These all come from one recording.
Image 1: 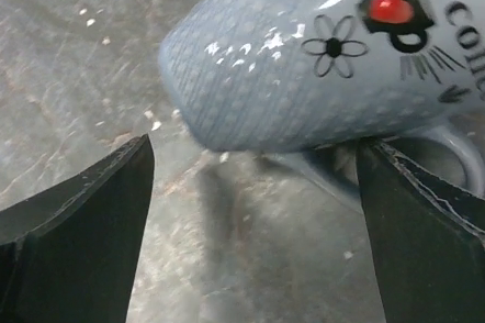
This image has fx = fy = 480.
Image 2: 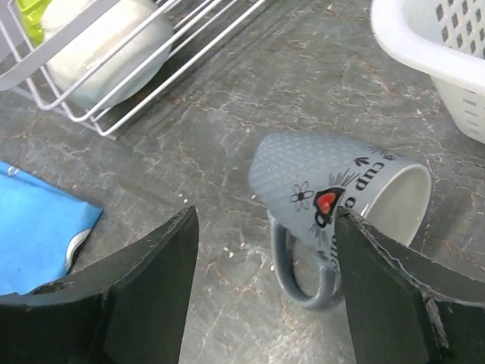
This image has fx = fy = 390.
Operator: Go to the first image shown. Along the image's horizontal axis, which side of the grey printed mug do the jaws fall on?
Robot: left
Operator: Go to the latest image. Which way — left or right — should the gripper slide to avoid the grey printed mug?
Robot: left
